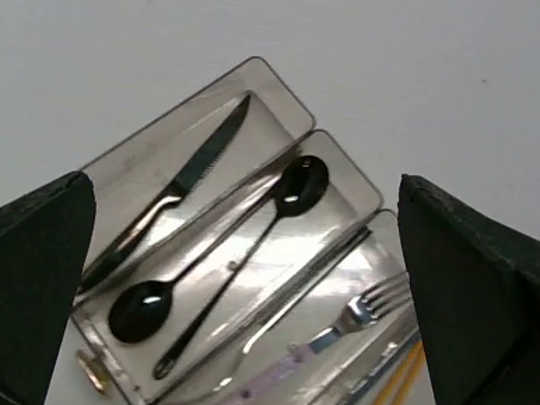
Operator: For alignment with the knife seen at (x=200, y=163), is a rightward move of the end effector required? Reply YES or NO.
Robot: NO
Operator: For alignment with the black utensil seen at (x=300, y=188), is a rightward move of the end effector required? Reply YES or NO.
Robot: YES
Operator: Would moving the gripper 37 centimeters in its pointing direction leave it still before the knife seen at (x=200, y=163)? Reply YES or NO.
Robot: NO
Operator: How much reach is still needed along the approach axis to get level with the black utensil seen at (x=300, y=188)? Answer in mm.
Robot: around 166 millimeters
